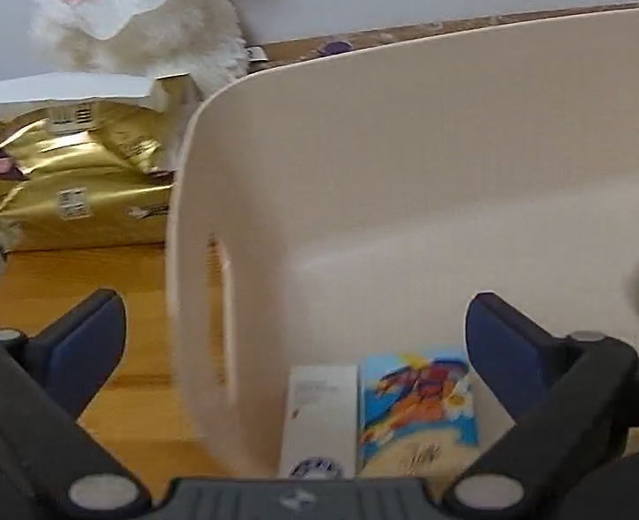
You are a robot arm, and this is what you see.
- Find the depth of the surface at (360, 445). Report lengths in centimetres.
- ~26.5cm
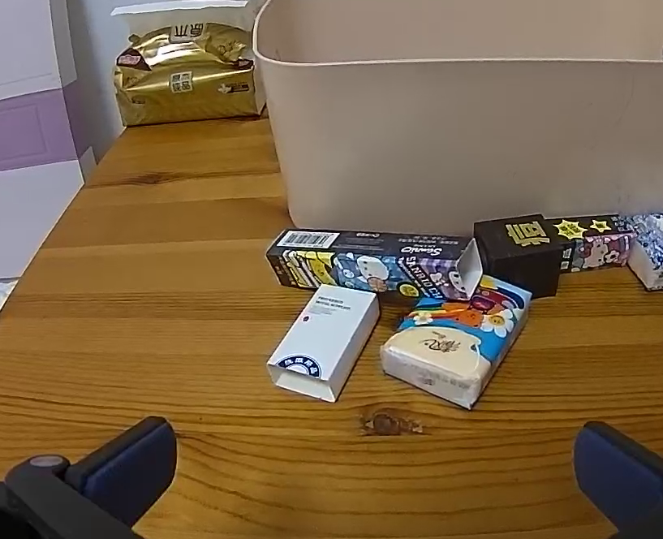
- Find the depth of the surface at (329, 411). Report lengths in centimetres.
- ~26.7cm
